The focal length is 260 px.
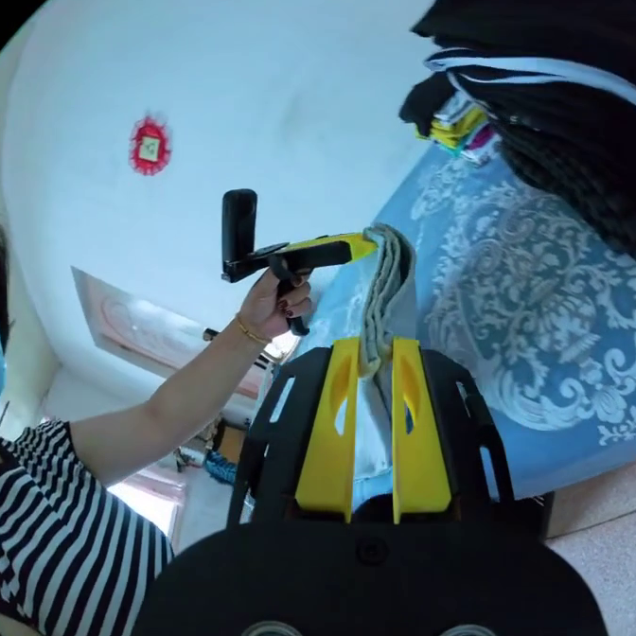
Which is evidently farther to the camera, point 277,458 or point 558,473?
point 558,473

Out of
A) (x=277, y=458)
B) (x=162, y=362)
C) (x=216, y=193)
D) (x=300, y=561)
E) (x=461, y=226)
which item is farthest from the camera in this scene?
(x=162, y=362)

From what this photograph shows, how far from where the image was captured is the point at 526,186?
0.28 m

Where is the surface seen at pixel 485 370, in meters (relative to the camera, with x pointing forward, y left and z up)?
(0.249, -0.183, -0.055)

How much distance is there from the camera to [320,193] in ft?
3.20

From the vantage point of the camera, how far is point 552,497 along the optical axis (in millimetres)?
373

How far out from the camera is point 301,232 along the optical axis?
1112mm

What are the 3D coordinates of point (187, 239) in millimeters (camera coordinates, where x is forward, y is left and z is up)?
(1221, 640, 382)

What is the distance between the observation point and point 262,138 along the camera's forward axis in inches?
33.76

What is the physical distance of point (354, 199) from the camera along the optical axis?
96.4cm

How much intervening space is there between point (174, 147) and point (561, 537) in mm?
1774

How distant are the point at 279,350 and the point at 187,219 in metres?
0.84

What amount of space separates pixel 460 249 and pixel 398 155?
2.042 feet

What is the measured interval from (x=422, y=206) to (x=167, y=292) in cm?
146.4

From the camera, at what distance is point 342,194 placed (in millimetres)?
961

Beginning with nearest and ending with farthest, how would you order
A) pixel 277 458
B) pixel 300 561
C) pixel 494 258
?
1. pixel 300 561
2. pixel 277 458
3. pixel 494 258

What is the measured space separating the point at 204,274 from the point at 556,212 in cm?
144.3

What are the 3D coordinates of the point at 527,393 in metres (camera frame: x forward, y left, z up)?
(0.187, -0.191, -0.066)

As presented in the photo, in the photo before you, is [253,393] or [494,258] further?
[253,393]

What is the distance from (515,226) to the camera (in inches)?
11.20

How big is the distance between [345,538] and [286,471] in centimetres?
2.6

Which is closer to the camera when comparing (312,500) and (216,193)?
(312,500)

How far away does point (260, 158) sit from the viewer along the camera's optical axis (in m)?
0.91
